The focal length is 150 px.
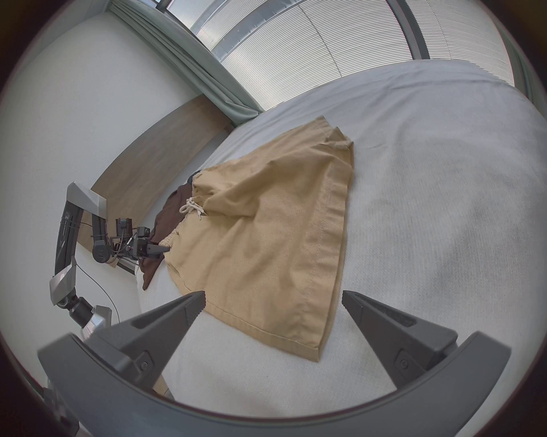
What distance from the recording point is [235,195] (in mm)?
230

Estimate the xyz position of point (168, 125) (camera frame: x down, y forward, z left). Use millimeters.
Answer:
(-698, 844, 777)

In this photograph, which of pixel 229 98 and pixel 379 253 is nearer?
pixel 379 253

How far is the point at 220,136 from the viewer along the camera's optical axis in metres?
1.17

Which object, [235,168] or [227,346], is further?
[235,168]

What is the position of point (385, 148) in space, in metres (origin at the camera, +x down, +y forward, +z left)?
(-0.095, 0.158, -0.153)

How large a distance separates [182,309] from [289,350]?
0.09 m

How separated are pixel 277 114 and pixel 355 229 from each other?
2.480ft

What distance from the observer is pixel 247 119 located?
1.11m

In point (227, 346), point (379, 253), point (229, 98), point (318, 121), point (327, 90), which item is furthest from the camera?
point (229, 98)

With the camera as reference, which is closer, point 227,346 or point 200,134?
point 227,346

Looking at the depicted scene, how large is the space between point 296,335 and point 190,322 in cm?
8.2

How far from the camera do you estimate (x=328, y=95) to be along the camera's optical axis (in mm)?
475

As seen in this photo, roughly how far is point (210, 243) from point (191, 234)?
8.7cm

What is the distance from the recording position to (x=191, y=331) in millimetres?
163

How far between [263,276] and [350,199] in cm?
12.9

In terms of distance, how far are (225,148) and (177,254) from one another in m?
0.71

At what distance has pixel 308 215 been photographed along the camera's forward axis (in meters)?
0.16

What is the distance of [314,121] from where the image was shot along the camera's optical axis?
326mm

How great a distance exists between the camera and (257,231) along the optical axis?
194 mm

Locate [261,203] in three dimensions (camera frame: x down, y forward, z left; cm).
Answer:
(-2.2, 20.8, 1.6)

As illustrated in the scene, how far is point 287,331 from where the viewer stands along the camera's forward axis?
106 mm

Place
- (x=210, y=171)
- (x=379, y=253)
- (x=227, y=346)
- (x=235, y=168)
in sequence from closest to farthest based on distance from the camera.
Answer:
(x=379, y=253)
(x=227, y=346)
(x=235, y=168)
(x=210, y=171)
